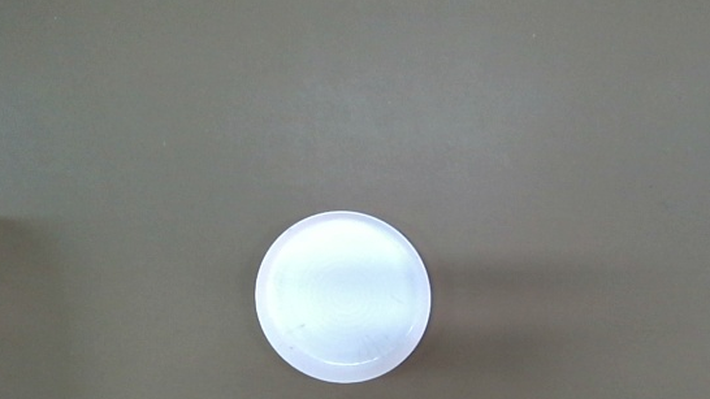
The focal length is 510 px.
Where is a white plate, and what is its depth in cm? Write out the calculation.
Location: (342, 295)
Endpoints: (255, 297), (429, 297)
Size in the image = 429 - 255 = 174 px
Actual size ≈ 18.4 cm
Distance from the camera = focal length · actual size / size in the image = 510 · 18.4 / 174 = 53.9 cm
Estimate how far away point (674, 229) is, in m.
0.53
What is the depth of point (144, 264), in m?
0.55
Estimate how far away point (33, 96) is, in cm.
51.8
